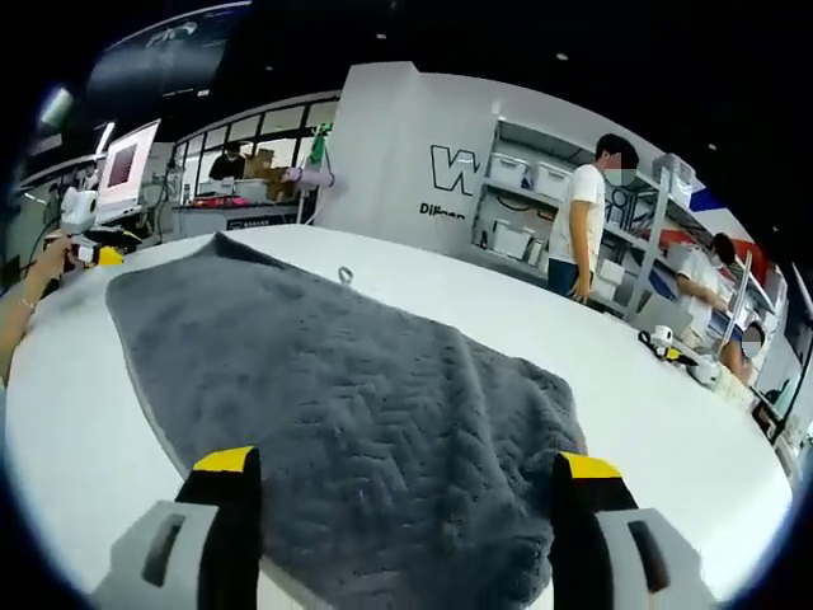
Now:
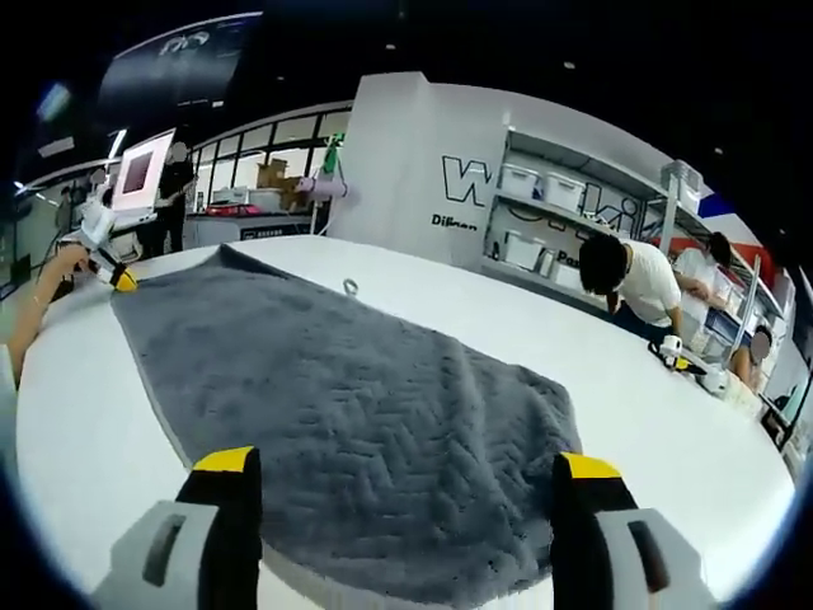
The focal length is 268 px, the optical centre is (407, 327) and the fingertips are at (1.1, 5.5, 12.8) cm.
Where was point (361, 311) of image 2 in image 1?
[357, 301]
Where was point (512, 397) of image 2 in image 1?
[512, 390]
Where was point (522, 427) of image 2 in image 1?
[521, 422]
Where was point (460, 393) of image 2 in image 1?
[465, 382]
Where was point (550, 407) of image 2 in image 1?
[551, 402]
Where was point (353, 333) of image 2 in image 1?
[351, 325]
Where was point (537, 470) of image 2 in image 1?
[536, 466]
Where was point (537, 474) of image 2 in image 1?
[536, 470]
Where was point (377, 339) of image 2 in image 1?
[376, 331]
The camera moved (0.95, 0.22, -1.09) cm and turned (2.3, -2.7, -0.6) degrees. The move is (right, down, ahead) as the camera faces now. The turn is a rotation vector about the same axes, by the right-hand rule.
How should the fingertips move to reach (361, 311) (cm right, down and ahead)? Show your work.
In image 1: (357, 301)
Lens distortion: small
With the camera's turn undone = (357, 301) rotated by (-2.3, 2.7, 0.6) degrees = (370, 312)
Shift in x = 370 - 361 = 9 px, too small to triangulate
Depth: about 35.4 cm
Right of the camera = (x - centre x) * depth / focal length = (361 - 407) * 35.4 / 268 = -6.1 cm
Down from the camera = (y - centre y) * depth / focal length = (311 - 327) * 35.4 / 268 = -2.1 cm
Offset = (right, down, depth) - fingertips = (-6.1, -2.1, 35.4) - (1.1, 5.5, 12.8) = (-7.2, -7.6, 22.6) cm
Would the fingertips close on that exact spot? no
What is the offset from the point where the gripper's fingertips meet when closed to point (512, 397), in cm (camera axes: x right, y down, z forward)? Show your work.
In image 1: (512, 390)
Lens distortion: small
With the camera's turn undone = (512, 390) rotated by (-2.3, 2.7, 0.6) degrees = (527, 404)
Shift in x = 527 - 512 = 15 px
Pixels from centre = 527 - 407 = 120 px
Depth = (focal length * move right - pixels from centre * move ahead) / shift = (268 * 0.95 - 120 * (-1.09)) / 15 = (254.6 - (-130.8)) / 15 = 385.4 / 15 = 25.7 cm
Right of the camera: about 11.0 cm
Down from the camera: about 7.3 cm
Offset = (right, down, depth) - fingertips = (11.0, 7.3, 25.7) - (1.1, 5.5, 12.8) = (9.9, 1.8, 12.9) cm
Would the fingertips close on that exact spot? no
